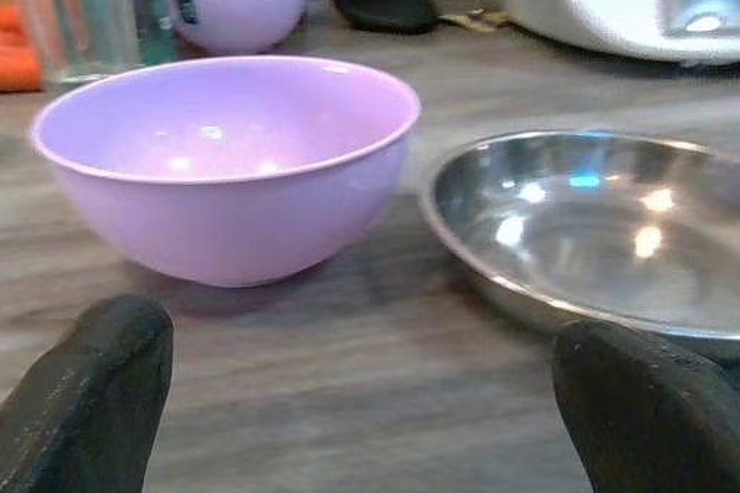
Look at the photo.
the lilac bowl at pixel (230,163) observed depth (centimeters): 27.0
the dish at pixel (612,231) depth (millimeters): 232
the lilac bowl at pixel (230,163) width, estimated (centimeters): 10.8
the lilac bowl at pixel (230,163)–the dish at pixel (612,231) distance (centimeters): 16.5
